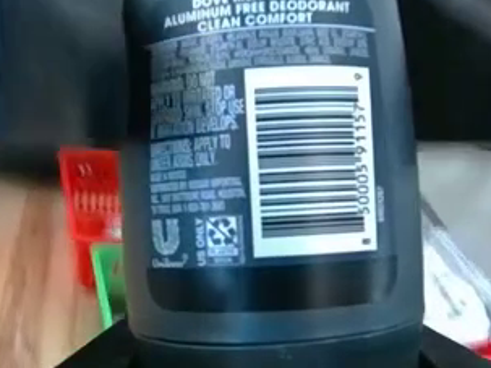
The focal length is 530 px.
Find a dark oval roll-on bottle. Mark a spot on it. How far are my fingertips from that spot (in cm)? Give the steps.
Where the fingertips would meet: at (266, 327), depth ≈ 10.9 cm
Dark oval roll-on bottle: at (271, 208), depth ≈ 7.0 cm
Ahead = object depth - fingertip depth = 7.0 - 10.9 = -3.9 cm
Right of the fingertips ≈ -0.3 cm
Down from the fingertips ≈ -2.2 cm
Straight-line distance = √(ahead² + right² + down²) = √((-3.9)² + (-0.3)² + (-2.2)²) = 4.5 cm
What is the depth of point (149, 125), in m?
0.075
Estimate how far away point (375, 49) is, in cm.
7.2
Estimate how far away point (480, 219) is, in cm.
279.2
